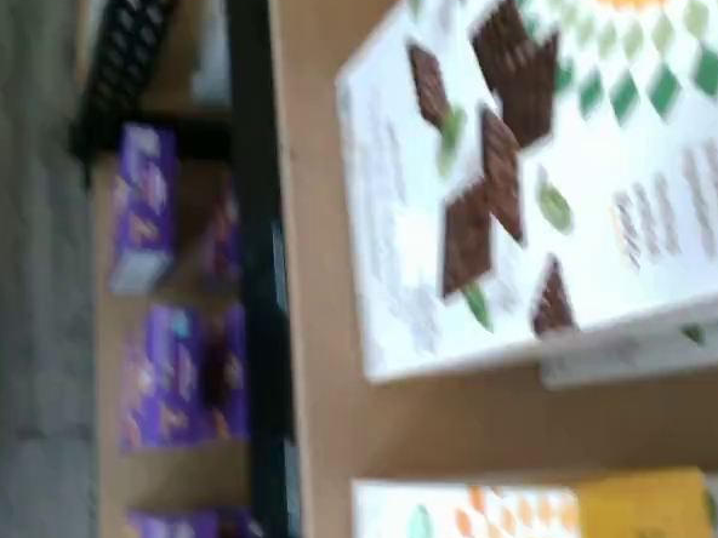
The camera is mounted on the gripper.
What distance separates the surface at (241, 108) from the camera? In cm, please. about 37.7 centimeters
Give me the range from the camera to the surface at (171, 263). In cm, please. about 95.7 centimeters
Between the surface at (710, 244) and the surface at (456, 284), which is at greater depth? the surface at (456, 284)
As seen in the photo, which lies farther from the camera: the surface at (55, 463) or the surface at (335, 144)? the surface at (55, 463)
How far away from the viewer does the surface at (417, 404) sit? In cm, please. about 31.5 centimeters
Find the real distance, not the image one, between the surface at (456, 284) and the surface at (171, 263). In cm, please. about 76.5 centimeters
